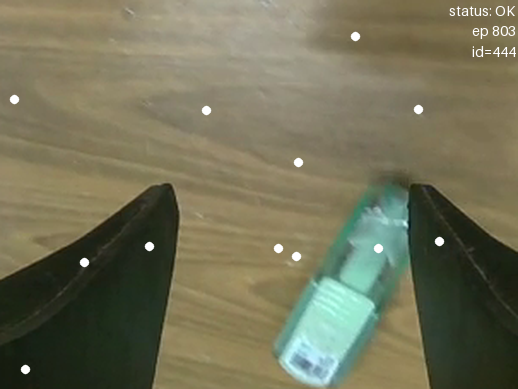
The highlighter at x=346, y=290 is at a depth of 21.4 centimetres.
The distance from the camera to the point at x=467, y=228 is 11.3 centimetres.
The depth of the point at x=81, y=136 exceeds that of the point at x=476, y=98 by 5.8 centimetres.
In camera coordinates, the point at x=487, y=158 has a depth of 18.8 centimetres.
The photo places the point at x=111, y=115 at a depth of 22.8 centimetres.
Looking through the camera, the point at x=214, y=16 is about 19.5 centimetres away.
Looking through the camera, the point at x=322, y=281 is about 21.8 centimetres away.
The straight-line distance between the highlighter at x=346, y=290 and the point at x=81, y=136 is 10.5 centimetres.
